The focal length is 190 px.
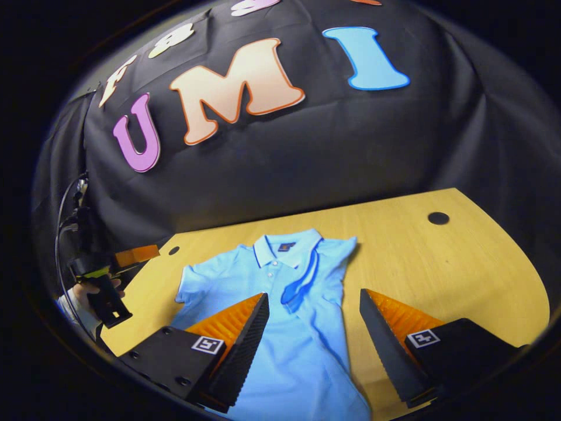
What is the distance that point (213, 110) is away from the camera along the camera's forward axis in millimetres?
417

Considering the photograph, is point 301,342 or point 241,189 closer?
point 301,342

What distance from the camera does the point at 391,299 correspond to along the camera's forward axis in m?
0.101

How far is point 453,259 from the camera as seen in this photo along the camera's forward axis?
0.664ft

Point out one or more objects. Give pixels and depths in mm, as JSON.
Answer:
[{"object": "wooden table", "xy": [452, 263], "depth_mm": 200}]

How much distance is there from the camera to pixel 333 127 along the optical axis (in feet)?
1.316

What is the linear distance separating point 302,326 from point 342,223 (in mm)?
293

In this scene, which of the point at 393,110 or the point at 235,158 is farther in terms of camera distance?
the point at 235,158

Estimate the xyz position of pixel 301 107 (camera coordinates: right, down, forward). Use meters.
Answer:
(0.041, -0.284, 0.390)

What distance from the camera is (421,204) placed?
1.241 ft

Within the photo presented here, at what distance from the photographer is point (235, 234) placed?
55.6cm

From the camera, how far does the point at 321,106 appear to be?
0.380 m

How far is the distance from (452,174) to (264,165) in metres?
0.590

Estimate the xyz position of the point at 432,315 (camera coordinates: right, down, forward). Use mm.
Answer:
(196, 163, 147)

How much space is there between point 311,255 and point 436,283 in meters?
0.237

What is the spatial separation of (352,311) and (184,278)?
0.417 meters

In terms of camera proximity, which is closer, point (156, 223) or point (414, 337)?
point (414, 337)

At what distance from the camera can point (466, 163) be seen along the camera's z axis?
0.357 metres
